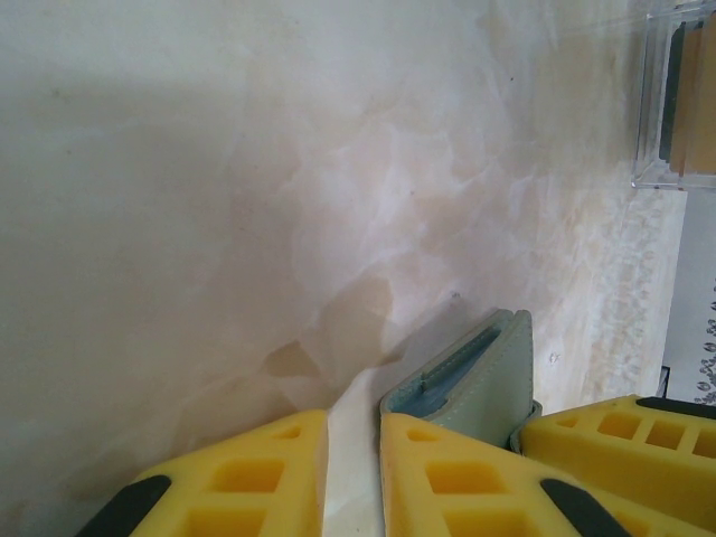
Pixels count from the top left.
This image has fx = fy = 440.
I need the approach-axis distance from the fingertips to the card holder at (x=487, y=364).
It's 1.4 in.
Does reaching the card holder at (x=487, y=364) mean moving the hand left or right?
It's right for the card holder at (x=487, y=364).
